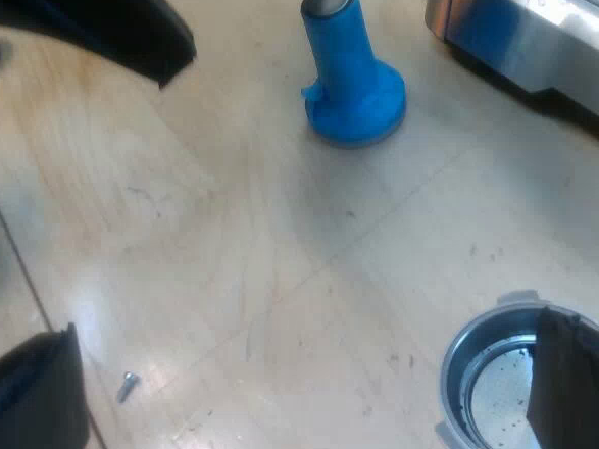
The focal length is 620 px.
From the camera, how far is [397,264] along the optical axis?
0.277 metres

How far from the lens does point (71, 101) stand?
0.396 meters

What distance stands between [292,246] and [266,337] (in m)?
0.046

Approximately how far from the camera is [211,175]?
1.094 feet

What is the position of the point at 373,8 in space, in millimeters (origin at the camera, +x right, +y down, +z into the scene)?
(44, -126, 370)

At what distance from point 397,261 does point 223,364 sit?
0.089 meters

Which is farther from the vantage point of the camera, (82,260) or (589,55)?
(82,260)

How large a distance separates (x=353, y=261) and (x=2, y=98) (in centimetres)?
27.5

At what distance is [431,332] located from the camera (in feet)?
0.841

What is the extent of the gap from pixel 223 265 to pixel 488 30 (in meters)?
0.163

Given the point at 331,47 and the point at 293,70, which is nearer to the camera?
the point at 331,47

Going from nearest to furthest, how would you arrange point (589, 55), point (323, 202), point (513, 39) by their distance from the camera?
point (589, 55) → point (513, 39) → point (323, 202)

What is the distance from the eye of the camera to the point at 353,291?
0.903 ft

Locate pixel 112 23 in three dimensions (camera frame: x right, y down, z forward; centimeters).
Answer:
(-5.9, -6.4, 20.3)

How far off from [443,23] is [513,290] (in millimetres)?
136

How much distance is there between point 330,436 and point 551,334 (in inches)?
6.34

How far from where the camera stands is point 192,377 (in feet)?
0.898

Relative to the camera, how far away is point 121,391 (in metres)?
0.279

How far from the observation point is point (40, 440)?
87 millimetres

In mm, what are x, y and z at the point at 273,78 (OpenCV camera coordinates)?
(-15, -84, 360)

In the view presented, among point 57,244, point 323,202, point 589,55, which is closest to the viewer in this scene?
point 589,55

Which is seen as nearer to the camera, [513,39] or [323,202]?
[513,39]

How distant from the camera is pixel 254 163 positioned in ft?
1.082
